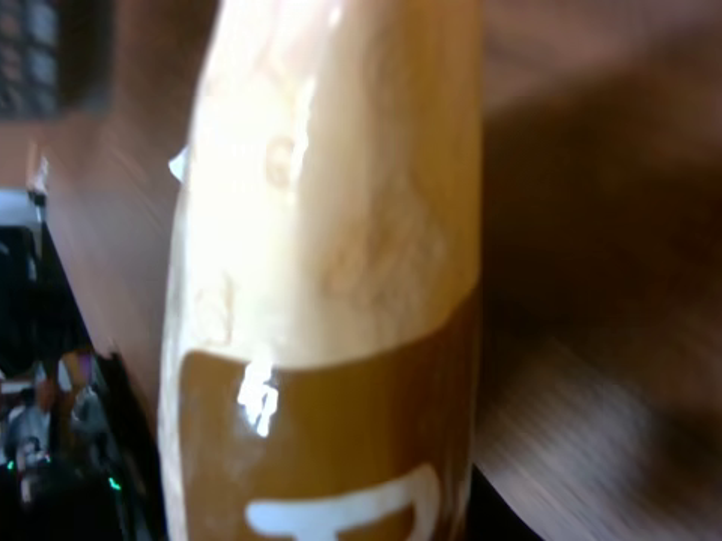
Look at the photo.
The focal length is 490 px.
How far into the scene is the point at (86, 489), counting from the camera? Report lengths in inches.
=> 13.8 inches
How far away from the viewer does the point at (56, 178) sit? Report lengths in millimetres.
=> 643 millimetres
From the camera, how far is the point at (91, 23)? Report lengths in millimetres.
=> 399 millimetres
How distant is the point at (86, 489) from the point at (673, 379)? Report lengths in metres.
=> 0.385 metres
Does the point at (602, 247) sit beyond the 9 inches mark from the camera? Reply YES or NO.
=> NO
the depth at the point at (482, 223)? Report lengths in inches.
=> 5.6 inches
